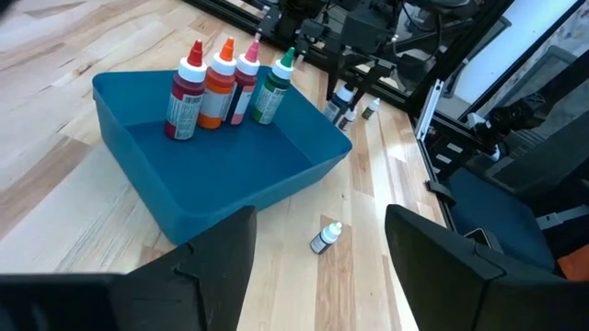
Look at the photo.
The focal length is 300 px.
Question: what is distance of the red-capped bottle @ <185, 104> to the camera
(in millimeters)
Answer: About 325mm from the camera.

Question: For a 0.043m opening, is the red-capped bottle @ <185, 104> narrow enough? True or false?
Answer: true

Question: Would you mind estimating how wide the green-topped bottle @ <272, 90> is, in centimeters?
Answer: Just about 3.1cm.

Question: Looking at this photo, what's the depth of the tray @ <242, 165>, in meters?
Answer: I'd say 0.384m.

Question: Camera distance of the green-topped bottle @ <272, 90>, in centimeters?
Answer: Depth: 41.8cm.

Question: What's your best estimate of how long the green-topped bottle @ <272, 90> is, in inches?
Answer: 4.6in, roughly.

